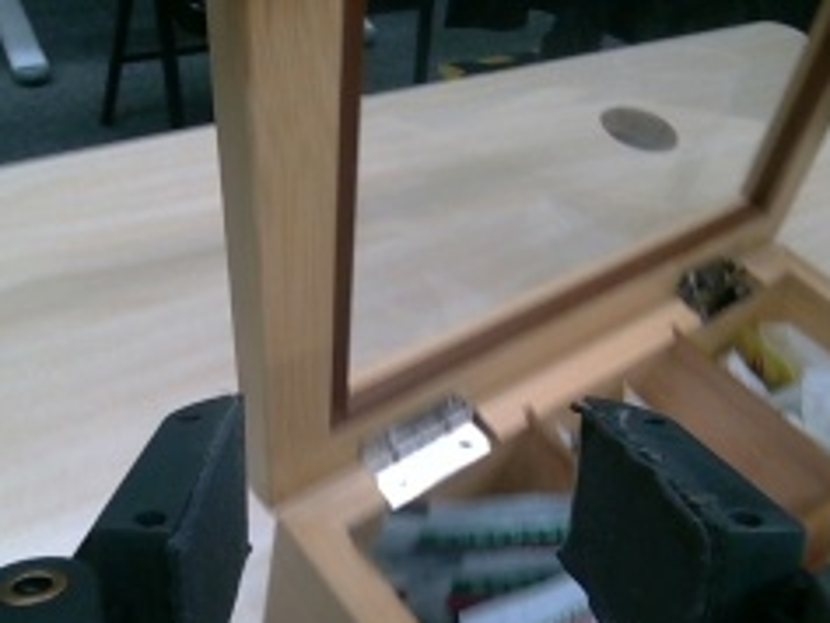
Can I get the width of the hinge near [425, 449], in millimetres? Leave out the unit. 18
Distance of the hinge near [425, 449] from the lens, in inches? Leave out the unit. 8.1
